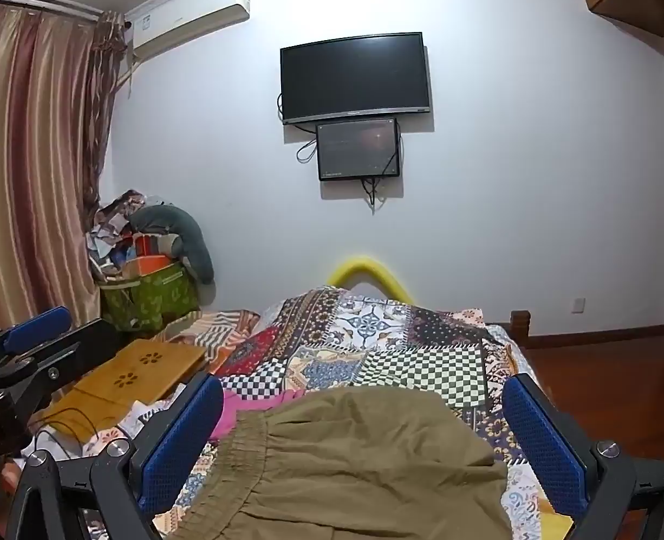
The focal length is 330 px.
<question>The point at x=217, y=172 is it farther from camera than the point at x=431, y=19?</question>
<answer>Yes.</answer>
<question>How far would I have to move to get from the point at x=217, y=172 to the point at x=558, y=525 in a straight line? In meters, please. Tell me briefly.</question>
<answer>It's about 1.99 metres.</answer>
<question>which of the point at x=178, y=271 and the point at x=293, y=414 does the camera see from farther away
Tell me briefly.</question>
<answer>I think the point at x=178, y=271.</answer>
<question>distance from the point at x=293, y=414 to the point at x=490, y=129? In meters, please. Tell me briefly.</question>
<answer>Close to 1.55 metres.</answer>
<question>depth from camera for the point at x=558, y=525
In meters, please. Tell me briefly.</question>
<answer>I'd estimate 0.25 metres.</answer>
